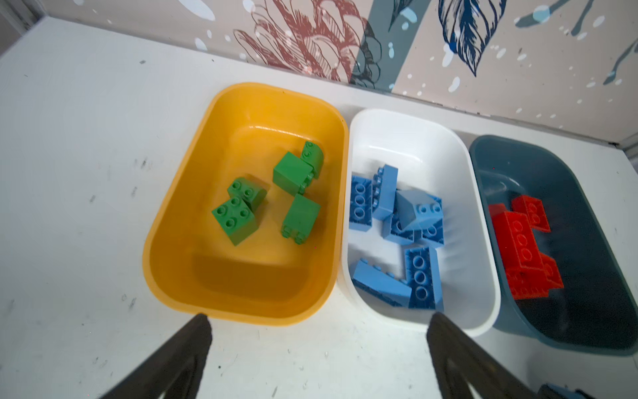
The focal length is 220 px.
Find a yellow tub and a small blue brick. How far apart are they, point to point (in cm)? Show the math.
Yellow tub: pixel (266, 280), depth ≈ 24.5 cm
Small blue brick: pixel (384, 182), depth ≈ 29.1 cm
Offset across the image ≈ 17.5 cm
Depth offset = 29.1 − 24.5 = 4.6 cm
Straight-line distance = √(offset across the image² + depth offset²) = √(17.5² + 4.6²) = 18.1 cm
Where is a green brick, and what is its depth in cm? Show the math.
Position in the image: (300, 219)
Opposite edges: (287, 214), (313, 225)
Size in pixels = √((313 − 287)² + (225 − 214)²) = 28 px
Real size ≈ 3.1 cm
Depth = focal length × real size ÷ size in pixels = 220 × 3.1 ÷ 28 = 24.4 cm
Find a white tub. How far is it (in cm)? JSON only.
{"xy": [395, 139], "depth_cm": 33.5}
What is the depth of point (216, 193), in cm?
27.7
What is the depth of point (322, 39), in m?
0.39
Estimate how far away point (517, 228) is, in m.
0.28
